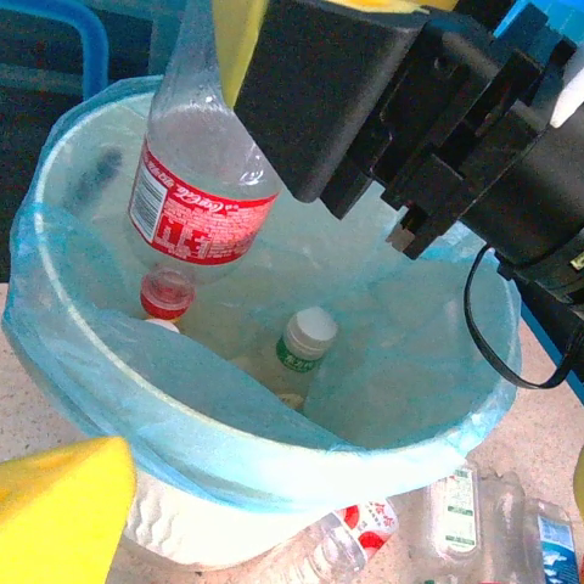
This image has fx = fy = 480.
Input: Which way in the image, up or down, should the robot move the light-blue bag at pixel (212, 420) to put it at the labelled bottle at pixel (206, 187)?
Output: Up.
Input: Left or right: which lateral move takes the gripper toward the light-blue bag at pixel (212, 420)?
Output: Left.
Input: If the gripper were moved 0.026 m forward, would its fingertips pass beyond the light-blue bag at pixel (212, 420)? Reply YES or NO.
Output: NO.
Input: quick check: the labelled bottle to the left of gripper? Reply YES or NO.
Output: YES.
